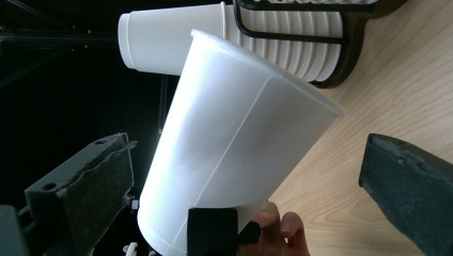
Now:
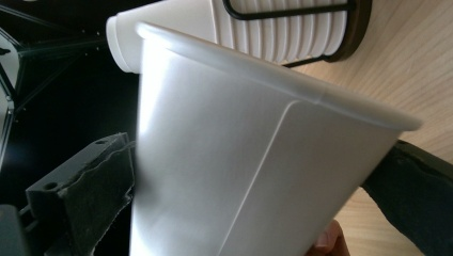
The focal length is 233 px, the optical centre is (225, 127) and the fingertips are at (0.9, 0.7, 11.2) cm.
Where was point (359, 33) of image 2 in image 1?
[349, 65]
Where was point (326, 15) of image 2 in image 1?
[323, 45]
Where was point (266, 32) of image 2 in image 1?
[270, 51]
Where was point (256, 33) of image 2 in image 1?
[261, 50]
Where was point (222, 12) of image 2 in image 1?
[233, 26]
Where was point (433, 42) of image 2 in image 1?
[412, 79]
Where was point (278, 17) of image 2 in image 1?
[282, 39]
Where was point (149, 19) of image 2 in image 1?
[162, 22]
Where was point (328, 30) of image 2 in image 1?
[323, 58]
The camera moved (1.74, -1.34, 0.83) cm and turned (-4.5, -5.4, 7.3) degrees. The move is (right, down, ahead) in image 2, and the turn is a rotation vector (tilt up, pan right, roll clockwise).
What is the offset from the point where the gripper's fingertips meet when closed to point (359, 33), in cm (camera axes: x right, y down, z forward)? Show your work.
Match in image 1: (349, 65)
Lens distortion: small
Corrected for the turn = (349, 65) rotated by (4.5, 5.4, -7.3) degrees = (372, 23)
Shift in x = 372 - 359 = 13 px
Pixels from centre = 372 - 225 = 147 px
Depth = (focal length · move right - pixels from centre · move ahead) / shift = (233 · 1.74 - 147 · 0.83) / 13 = (405.42 - 122.01) / 13 = 283.41 / 13 = 21.8 cm
Right of the camera = (x - centre x) · depth / focal length = (359 - 225) · 21.8 / 233 = 12.5 cm
Down from the camera = (y - centre y) · depth / focal length = (33 - 127) · 21.8 / 233 = -8.8 cm
Offset = (right, down, depth) - fingertips = (12.5, -8.8, 21.8) - (0.9, 0.7, 11.2) = (11.6, -9.5, 10.6) cm
Would the fingertips close on that exact spot? no
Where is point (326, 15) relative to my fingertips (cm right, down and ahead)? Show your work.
Match in image 1: (323, 45)
Lens distortion: small
Corrected for the turn = (323, 45) rotated by (4.5, 5.4, -7.3) degrees = (340, 5)
Shift in x = 340 - 326 = 14 px
Pixels from centre = 340 - 225 = 115 px
Depth = (focal length · move right - pixels from centre · move ahead) / shift = (233 · 1.74 - 115 · 0.83) / 14 = (405.42 - 95.45) / 14 = 309.97 / 14 = 22.1 cm
Right of the camera ≈ 9.6 cm
Down from the camera ≈ -10.8 cm
Offset = (right, down, depth) - fingertips = (9.6, -10.8, 22.1) - (0.9, 0.7, 11.2) = (8.7, -11.5, 10.9) cm
Would the fingertips close on that exact spot? no
